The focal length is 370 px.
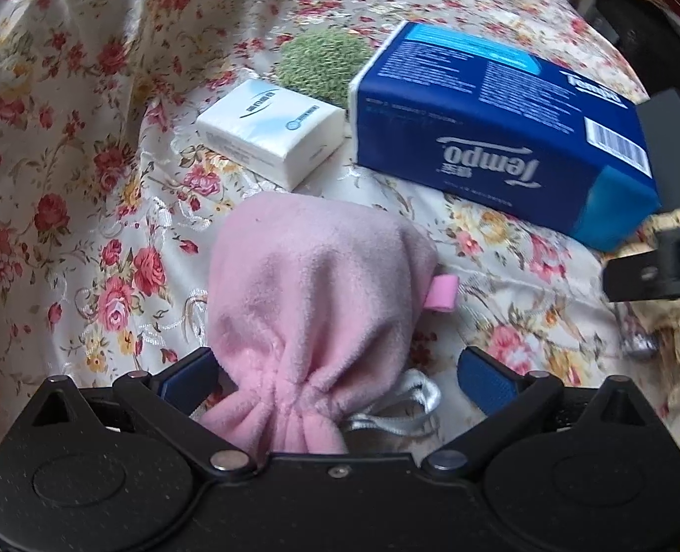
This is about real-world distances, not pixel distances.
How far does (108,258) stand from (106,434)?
0.444 ft

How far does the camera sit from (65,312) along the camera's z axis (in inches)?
5.77

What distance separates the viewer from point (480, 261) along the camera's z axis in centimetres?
16.5

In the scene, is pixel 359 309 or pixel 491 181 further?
pixel 491 181

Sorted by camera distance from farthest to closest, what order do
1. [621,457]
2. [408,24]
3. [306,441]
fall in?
[408,24]
[306,441]
[621,457]

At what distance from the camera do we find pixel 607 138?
12.9 centimetres

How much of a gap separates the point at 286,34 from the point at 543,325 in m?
0.310

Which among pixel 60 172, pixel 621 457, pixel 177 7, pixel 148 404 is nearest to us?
pixel 621 457

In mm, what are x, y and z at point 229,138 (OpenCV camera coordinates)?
(-59, -73, 182)

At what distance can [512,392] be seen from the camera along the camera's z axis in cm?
9.4

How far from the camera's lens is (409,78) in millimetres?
147

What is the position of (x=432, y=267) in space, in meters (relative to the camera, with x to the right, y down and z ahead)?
(0.033, -0.003, 0.129)

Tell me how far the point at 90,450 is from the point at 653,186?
21.5 cm

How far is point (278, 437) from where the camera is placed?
0.318ft

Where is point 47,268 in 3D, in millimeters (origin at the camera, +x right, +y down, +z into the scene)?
(-153, -3, 150)

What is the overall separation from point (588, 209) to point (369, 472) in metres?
0.158

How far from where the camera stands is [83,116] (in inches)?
6.67

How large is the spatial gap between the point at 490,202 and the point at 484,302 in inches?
2.13

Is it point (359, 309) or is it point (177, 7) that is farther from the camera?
point (177, 7)

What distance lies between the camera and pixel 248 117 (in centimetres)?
17.9

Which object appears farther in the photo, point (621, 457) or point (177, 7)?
point (177, 7)

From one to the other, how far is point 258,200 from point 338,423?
0.081m

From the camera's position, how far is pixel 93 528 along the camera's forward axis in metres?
0.037
